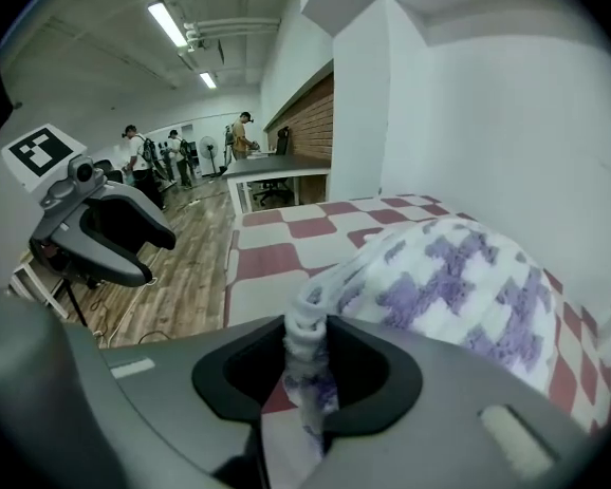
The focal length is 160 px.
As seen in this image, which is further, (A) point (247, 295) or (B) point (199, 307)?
(B) point (199, 307)

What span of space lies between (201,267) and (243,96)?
5413 mm

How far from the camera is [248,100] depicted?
3802mm

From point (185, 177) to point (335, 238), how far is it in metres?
5.620

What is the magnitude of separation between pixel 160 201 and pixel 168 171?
50.26 inches

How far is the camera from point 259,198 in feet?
9.692

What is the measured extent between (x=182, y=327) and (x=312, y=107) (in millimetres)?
2250

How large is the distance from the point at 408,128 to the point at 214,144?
579.7 cm

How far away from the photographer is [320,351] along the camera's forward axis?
8.9 cm

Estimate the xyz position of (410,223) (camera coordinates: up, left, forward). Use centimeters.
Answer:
(4.3, -22.0, 29.7)

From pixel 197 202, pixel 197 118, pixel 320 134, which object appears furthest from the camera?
pixel 197 118

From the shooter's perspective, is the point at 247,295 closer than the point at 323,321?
No

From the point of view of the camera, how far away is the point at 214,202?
3.029 meters

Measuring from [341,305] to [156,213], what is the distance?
0.198 meters

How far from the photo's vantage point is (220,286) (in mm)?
1277

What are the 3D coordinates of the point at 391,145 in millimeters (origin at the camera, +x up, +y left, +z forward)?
(323, -282, 431)

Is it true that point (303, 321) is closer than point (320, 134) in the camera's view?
Yes

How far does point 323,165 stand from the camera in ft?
3.689

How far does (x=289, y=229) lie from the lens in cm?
28.1

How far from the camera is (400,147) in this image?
0.438 meters

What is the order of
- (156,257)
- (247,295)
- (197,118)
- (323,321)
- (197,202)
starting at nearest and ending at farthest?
(323,321)
(247,295)
(156,257)
(197,202)
(197,118)

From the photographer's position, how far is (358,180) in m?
0.626

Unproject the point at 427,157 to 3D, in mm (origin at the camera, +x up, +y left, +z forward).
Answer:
(312, -444, 449)
